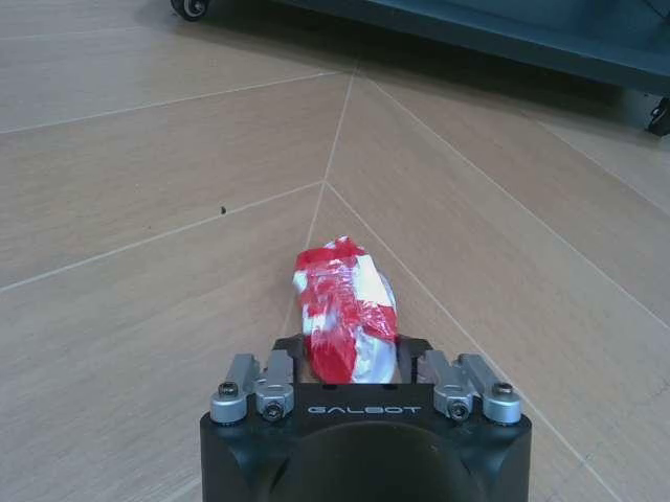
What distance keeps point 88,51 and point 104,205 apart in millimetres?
204

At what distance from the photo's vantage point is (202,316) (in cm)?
23.0

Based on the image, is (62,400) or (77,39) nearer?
(62,400)

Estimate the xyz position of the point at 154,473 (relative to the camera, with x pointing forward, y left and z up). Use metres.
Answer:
(0.180, 0.078, -0.097)

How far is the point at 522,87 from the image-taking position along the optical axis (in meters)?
0.49

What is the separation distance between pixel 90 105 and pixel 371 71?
0.28 meters

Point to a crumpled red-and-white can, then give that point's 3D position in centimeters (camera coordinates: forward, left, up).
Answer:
(345,309), at (19.4, -0.7, -2.5)

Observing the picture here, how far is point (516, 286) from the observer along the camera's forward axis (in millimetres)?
287

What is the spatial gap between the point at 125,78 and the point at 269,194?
0.608ft

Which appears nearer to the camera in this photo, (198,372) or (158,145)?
(198,372)

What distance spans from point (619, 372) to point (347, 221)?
0.20 metres

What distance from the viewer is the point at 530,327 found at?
266mm

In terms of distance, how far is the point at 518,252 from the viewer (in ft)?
1.02

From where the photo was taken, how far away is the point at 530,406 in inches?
9.09

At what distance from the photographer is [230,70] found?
398 millimetres

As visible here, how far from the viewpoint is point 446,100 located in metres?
0.44

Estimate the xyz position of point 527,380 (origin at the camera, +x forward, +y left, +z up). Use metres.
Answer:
(0.242, -0.117, -0.074)

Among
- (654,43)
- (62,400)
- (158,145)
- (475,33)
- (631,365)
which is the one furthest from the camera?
(654,43)
